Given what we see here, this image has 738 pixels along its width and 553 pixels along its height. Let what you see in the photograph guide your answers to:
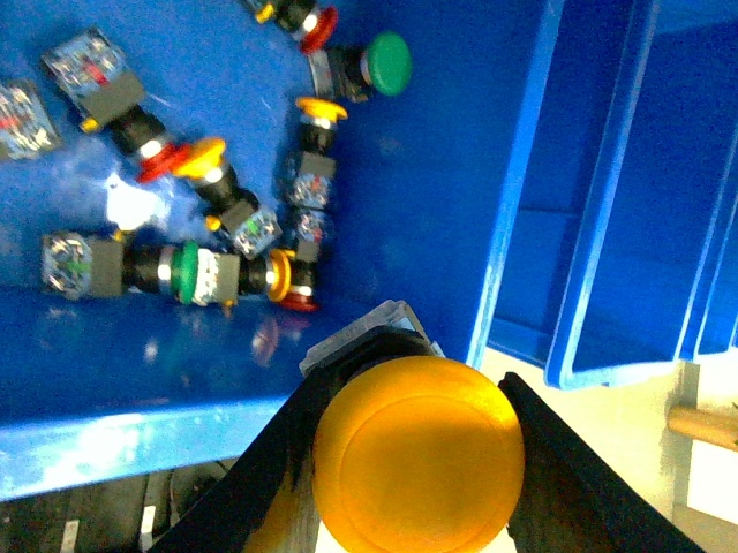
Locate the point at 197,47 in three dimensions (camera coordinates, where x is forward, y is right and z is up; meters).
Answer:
(0.291, -0.109, 0.150)

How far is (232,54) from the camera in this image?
0.307 meters

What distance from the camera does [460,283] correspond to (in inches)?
11.13

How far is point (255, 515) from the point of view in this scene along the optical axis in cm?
6.3

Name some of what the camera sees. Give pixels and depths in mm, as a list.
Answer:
- yellow button (416, 455): 76 mm

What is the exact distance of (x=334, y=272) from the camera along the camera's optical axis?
0.359 m

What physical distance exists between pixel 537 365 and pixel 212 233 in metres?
0.285

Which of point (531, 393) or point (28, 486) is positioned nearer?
point (531, 393)

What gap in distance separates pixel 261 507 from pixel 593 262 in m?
0.363

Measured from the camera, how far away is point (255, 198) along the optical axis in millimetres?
314

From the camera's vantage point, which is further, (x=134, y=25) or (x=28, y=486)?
(x=134, y=25)

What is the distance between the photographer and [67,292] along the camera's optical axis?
243 mm

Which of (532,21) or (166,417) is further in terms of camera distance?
(532,21)

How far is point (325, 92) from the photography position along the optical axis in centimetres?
34.6

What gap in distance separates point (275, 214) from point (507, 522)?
287 millimetres

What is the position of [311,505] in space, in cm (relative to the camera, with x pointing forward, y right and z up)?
(6.6, -0.8, -3.2)

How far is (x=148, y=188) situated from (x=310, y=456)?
254mm

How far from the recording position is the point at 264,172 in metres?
0.331
